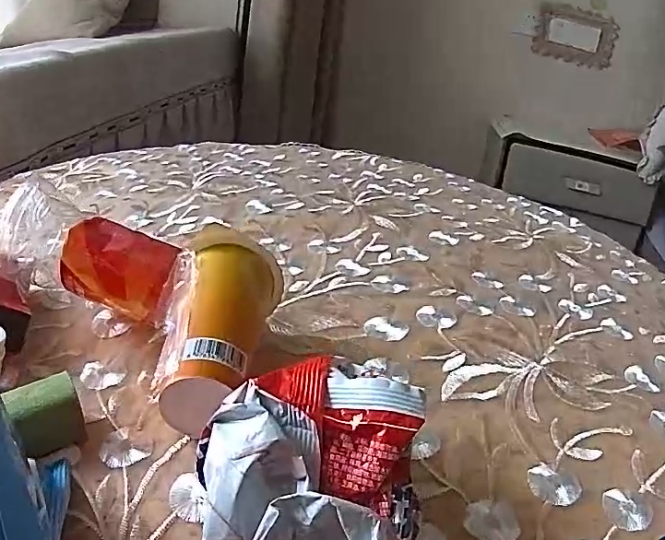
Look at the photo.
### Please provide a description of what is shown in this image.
A round table covered with a floral embroidered cloth holds a yellow-orange cylindrical container, a crumpled red and silver wrapper, a green object and other items, with a small drawer cabinet in the background.

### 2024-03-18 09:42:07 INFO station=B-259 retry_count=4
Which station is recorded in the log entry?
B-259

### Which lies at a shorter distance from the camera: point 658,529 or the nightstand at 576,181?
Between point 658,529 and the nightstand at 576,181, the one that comes first in depth is point 658,529.

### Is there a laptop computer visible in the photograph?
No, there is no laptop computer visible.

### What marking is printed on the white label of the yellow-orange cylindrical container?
A barcode

